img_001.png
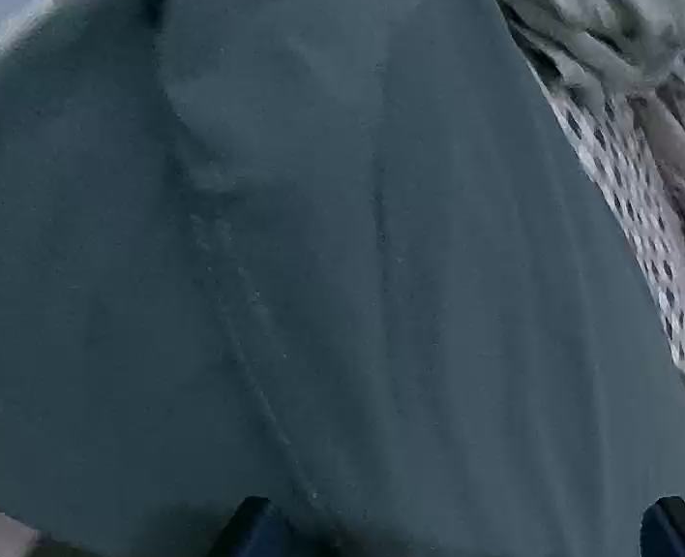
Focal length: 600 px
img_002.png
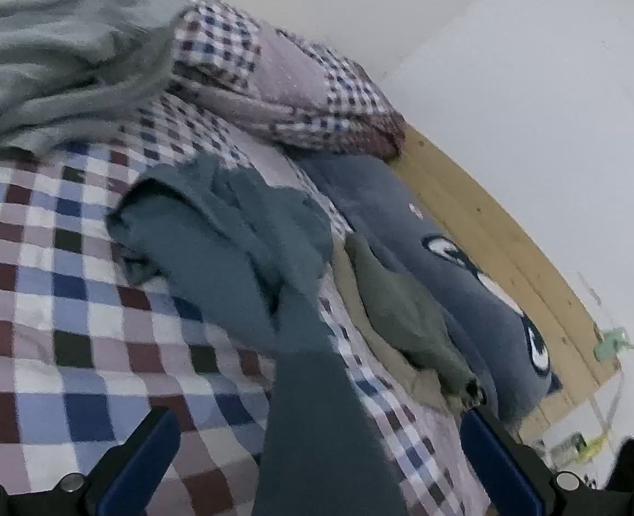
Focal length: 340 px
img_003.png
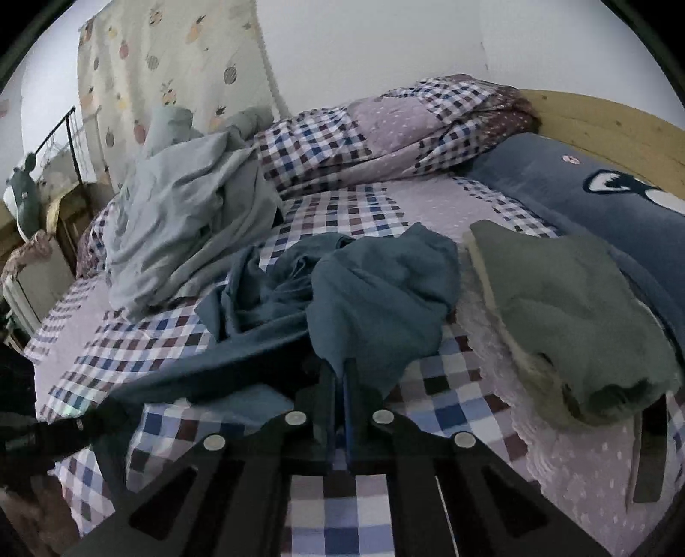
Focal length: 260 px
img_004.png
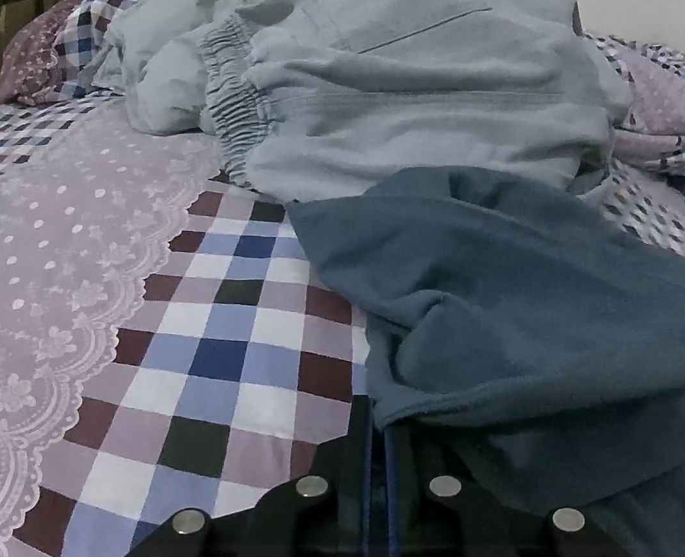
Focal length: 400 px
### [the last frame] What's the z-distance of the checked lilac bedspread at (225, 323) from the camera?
The distance from the camera to the checked lilac bedspread at (225, 323) is 18.8 centimeters.

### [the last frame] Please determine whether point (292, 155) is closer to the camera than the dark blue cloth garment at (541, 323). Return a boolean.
false

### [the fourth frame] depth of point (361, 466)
Point (361, 466) appears at a camera distance of 8.1 centimeters.

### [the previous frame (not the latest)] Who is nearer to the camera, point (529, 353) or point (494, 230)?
Between point (529, 353) and point (494, 230), the one more in the foreground is point (529, 353).

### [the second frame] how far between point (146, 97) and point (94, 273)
The real-world distance between point (146, 97) and point (94, 273) is approximately 30.0 centimeters.

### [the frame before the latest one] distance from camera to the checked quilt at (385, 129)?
Measured from the camera, the checked quilt at (385, 129) is 66.9 centimeters away.

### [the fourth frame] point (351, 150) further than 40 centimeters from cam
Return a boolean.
false

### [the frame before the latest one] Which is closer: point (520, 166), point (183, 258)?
Between point (520, 166) and point (183, 258), the one that comes first in depth is point (183, 258).

